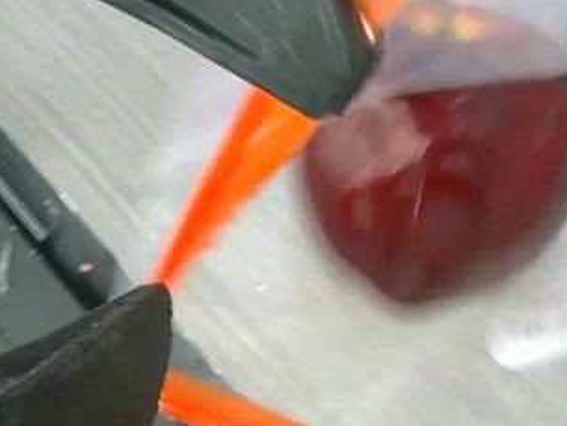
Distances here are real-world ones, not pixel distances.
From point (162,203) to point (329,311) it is 12.4 cm.
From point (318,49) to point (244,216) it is 31.3 cm.
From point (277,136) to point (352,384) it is 29.1 cm.
